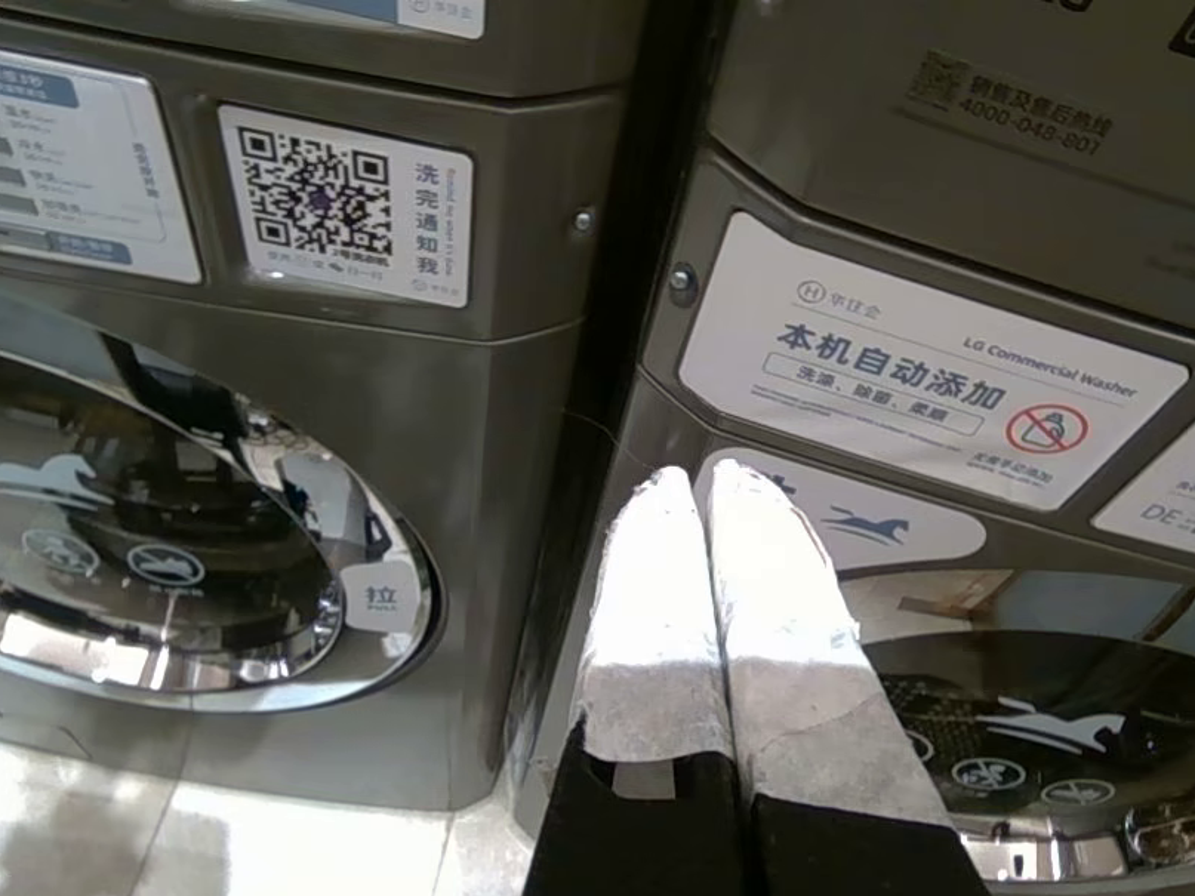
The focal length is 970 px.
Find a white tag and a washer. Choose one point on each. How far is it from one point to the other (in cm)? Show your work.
White tag: pixel (838, 353), depth ≈ 40.4 cm
Washer: pixel (128, 308), depth ≈ 45.7 cm
Difference in the image plane ≈ 32.9 cm
Depth difference = 45.7 − 40.4 = 5.3 cm
Total distance = √(difference in the image plane² + depth difference²) = √(32.9² + 5.3²) = 33.3 cm
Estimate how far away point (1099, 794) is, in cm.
73.2
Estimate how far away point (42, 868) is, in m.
1.064
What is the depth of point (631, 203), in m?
0.434
